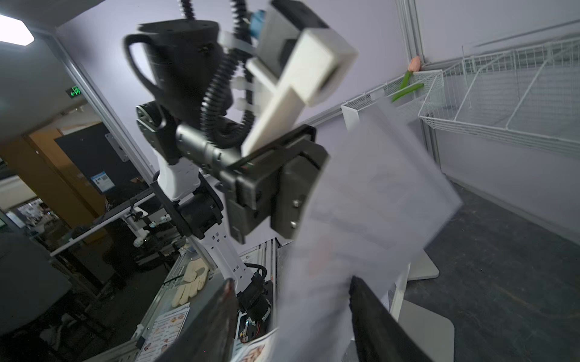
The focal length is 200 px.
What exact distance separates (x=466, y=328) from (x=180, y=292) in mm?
956

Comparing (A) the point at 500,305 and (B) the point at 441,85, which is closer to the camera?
(A) the point at 500,305

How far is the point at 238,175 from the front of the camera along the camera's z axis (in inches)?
4.99

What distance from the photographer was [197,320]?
7.1 cm

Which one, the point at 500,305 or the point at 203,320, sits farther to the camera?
the point at 500,305

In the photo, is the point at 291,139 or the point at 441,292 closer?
the point at 291,139

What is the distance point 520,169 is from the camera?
51.7 cm

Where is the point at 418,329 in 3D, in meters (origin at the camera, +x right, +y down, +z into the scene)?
(0.261, 0.295, 0.417)

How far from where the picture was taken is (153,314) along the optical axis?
2.711 ft

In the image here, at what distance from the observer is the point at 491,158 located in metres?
0.58

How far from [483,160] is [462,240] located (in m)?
0.25

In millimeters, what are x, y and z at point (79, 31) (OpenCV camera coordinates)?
(-622, -395, 594)

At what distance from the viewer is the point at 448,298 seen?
1.441 feet

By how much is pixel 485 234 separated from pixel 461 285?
0.16 meters

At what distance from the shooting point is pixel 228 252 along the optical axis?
1.563 ft

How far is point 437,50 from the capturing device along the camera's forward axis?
23.53 inches

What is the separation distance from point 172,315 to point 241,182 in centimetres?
91.7
